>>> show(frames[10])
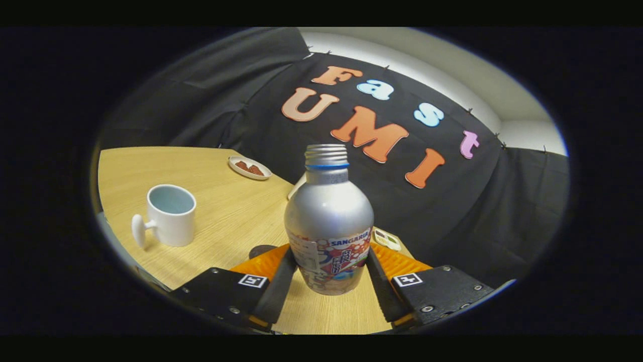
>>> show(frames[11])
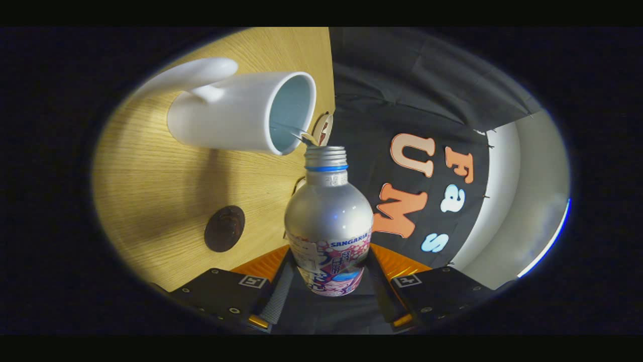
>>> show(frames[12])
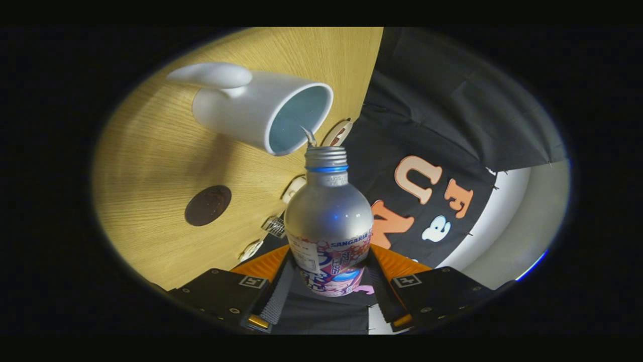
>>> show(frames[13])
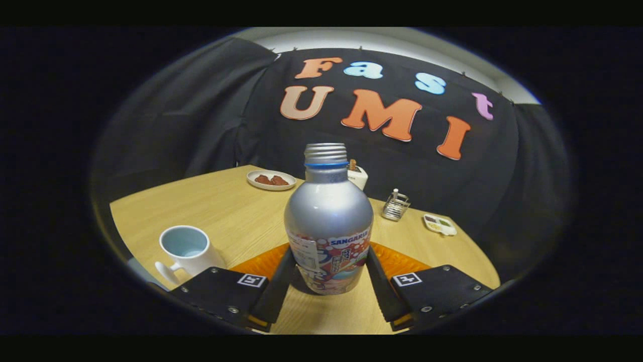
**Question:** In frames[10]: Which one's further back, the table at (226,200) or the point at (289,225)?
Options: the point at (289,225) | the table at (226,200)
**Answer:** the table at (226,200)

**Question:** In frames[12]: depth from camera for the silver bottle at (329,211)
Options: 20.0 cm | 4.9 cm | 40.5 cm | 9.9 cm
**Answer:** 9.9 cm

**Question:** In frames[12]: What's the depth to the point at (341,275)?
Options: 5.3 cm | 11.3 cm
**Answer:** 11.3 cm

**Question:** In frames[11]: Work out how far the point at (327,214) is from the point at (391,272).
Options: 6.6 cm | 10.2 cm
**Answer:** 6.6 cm

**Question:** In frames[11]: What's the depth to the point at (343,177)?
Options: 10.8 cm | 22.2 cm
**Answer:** 10.8 cm

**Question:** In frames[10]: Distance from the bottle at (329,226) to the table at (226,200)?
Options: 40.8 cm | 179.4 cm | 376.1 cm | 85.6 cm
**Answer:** 40.8 cm

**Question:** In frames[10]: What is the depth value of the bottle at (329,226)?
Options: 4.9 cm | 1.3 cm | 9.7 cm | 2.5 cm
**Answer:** 9.7 cm

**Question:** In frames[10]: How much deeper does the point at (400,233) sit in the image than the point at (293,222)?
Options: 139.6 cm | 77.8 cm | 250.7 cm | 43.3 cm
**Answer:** 77.8 cm

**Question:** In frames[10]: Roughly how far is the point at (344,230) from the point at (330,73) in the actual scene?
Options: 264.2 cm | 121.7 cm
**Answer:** 121.7 cm

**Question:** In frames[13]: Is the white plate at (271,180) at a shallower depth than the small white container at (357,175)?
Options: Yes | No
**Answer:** No

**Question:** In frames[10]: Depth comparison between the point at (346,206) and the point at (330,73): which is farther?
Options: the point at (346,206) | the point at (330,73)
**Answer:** the point at (330,73)

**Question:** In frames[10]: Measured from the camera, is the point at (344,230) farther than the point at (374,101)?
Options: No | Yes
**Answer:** No

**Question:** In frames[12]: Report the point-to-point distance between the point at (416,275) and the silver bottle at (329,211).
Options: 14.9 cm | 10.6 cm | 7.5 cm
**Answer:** 7.5 cm

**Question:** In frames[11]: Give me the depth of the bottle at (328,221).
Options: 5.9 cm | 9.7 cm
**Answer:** 9.7 cm

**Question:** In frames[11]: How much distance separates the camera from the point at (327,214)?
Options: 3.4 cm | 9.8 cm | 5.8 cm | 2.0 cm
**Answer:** 9.8 cm

